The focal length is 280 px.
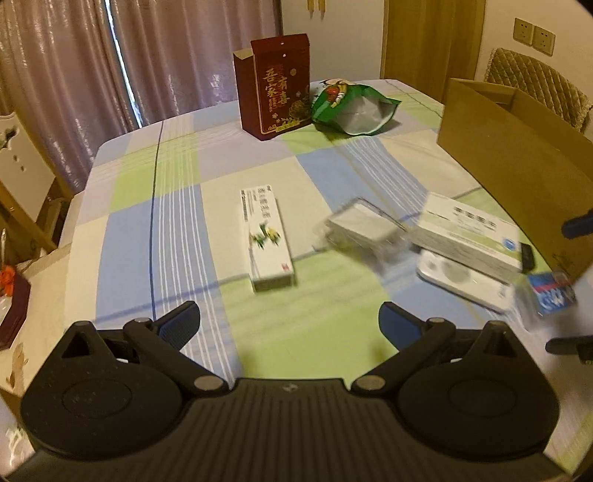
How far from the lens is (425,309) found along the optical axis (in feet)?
0.720

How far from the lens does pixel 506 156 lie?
10.45 inches

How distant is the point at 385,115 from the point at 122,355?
47.8 centimetres

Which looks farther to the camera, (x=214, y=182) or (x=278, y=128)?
(x=278, y=128)

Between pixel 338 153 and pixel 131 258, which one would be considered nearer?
pixel 131 258

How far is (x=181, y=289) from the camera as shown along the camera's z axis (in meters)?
0.248

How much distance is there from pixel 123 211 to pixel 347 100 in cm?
36.2

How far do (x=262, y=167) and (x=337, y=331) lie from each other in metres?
0.244

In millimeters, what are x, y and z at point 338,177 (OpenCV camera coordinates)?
(63, -77, 347)

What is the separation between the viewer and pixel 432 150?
38.9cm

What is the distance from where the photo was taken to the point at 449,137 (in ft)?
1.209

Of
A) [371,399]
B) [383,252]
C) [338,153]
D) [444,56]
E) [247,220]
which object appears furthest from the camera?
[444,56]

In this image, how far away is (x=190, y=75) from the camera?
112.6 cm

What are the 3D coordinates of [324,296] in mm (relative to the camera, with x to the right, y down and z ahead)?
(30, 52, 238)

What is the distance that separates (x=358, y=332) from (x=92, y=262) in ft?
0.995

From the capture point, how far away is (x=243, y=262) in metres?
0.266

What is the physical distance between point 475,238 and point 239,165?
12.14 inches

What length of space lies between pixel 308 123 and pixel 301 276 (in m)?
0.300

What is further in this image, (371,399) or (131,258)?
(131,258)

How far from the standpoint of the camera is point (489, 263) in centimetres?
20.7

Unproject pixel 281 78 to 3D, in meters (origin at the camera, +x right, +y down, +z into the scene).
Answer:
(-0.013, -0.231, 0.357)

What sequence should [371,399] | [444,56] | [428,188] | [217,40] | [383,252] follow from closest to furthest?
[371,399] < [383,252] < [428,188] < [444,56] < [217,40]

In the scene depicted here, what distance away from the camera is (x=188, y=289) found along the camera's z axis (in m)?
0.248
